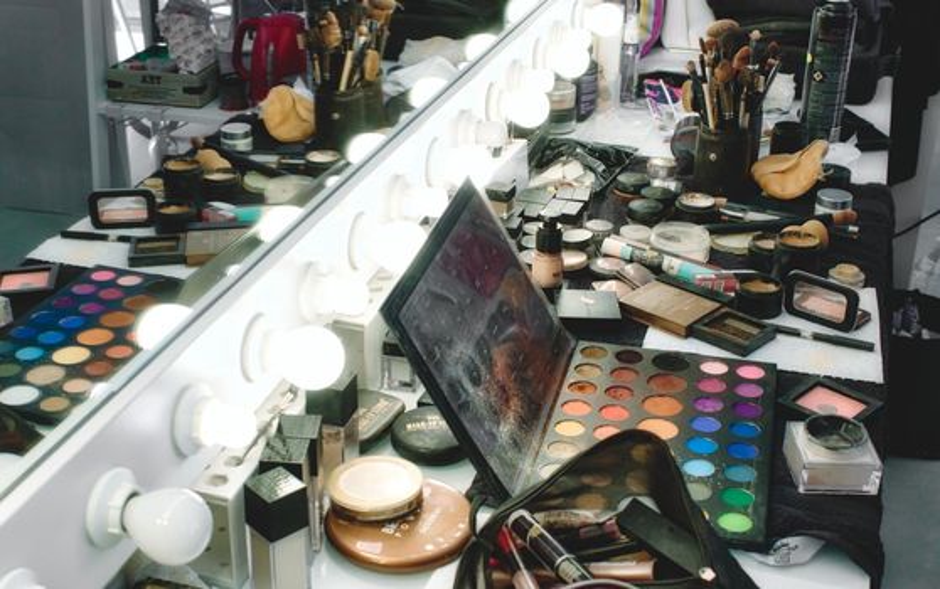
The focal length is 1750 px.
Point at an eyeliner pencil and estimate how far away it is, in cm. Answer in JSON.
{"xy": [824, 337], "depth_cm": 151.8}
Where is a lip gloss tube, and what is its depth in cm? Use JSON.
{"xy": [546, 547], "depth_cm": 121.0}
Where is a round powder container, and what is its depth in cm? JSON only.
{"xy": [406, 534], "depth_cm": 125.6}
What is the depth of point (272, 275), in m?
1.296
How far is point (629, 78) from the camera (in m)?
2.088
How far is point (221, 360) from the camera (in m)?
1.244
